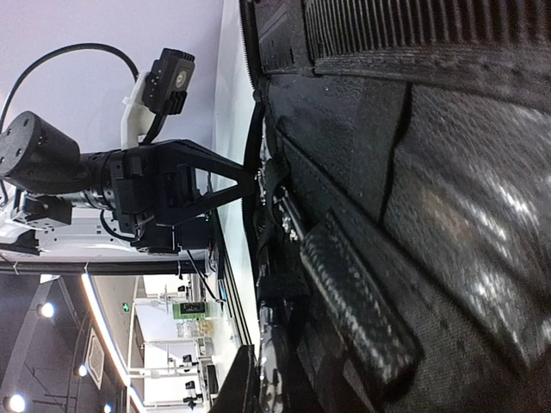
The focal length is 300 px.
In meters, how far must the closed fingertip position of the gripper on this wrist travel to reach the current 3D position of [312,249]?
0.042

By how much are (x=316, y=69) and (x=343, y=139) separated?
0.118ft

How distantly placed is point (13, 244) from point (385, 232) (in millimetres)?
532

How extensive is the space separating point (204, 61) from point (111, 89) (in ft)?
0.719

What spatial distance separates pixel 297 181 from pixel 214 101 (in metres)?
0.503

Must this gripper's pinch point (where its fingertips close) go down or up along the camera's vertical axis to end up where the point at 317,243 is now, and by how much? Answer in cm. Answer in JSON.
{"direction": "up", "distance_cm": 3.9}

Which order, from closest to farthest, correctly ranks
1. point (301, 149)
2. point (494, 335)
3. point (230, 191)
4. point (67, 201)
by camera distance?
point (494, 335) < point (301, 149) < point (230, 191) < point (67, 201)

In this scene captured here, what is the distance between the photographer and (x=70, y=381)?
3.541 meters

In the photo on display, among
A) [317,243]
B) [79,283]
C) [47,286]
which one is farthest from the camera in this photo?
[79,283]

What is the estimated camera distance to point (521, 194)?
0.039 m

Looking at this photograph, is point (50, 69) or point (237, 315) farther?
point (50, 69)

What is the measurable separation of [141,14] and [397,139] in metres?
0.661

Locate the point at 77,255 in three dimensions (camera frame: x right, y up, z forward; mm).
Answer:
(-555, -143, 726)

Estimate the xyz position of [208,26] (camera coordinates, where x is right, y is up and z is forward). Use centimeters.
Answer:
(-12.9, 39.5, 55.3)

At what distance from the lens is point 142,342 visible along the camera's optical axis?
3885 mm

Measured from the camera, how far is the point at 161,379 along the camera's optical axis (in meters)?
3.575

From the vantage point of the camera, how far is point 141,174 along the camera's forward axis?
8.01 inches

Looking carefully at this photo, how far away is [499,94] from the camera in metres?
0.039

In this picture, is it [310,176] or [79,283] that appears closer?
[310,176]

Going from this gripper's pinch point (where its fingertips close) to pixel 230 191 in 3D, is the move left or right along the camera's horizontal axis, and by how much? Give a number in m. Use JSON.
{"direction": "left", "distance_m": 0.030}

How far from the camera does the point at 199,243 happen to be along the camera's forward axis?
525 mm

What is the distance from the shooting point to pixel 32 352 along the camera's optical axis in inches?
114.57

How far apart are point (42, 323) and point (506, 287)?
5.073 meters

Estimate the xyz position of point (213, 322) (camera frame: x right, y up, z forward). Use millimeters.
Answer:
(-128, -274, 657)

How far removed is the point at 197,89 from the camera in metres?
0.616

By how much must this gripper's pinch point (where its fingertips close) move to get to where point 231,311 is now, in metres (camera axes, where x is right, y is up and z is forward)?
(-0.054, -0.102, 0.319)

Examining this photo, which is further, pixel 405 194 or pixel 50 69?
pixel 50 69
